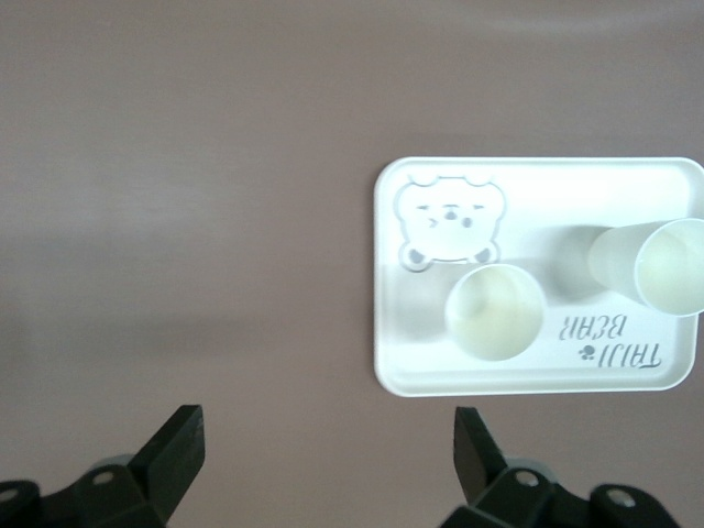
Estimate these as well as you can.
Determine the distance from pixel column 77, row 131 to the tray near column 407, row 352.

Looks like 0.362 metres.

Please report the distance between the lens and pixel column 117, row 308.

Estimated at 0.398 metres.

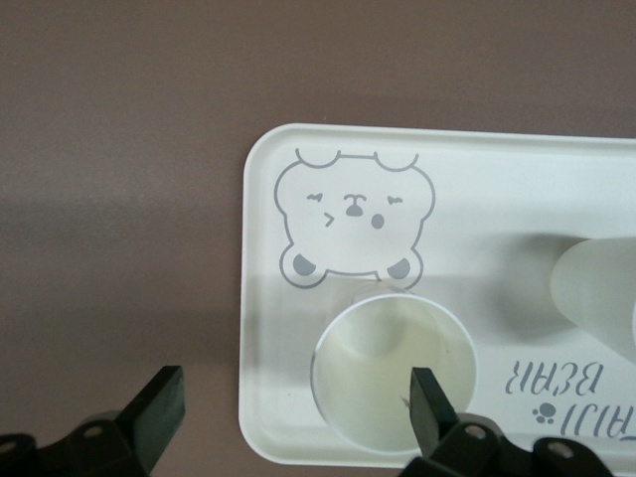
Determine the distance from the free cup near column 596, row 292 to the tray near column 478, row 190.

Looks like 0.088 metres.

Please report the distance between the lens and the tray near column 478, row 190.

Estimated at 0.248 metres.

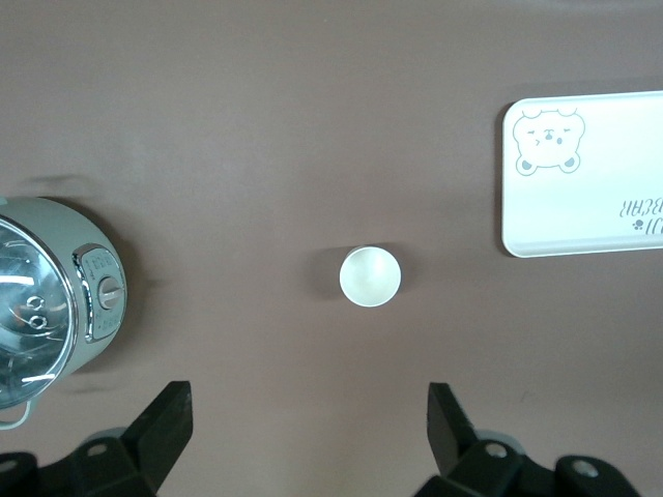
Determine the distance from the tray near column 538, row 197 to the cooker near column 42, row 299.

Looks like 0.681 metres.

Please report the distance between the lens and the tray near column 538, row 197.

Estimated at 0.575 metres.

